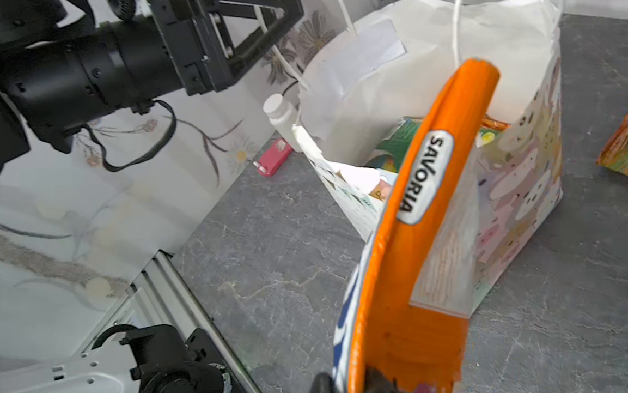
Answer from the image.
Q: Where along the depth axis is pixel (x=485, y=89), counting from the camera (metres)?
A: 0.107 m
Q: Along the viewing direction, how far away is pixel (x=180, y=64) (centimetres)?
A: 27.0 cm
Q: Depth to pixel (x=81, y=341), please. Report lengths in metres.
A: 0.743 m
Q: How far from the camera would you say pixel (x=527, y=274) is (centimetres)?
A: 40.8 cm
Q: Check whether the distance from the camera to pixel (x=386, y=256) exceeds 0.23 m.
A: no
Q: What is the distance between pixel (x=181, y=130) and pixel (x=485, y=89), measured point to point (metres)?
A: 0.668 m
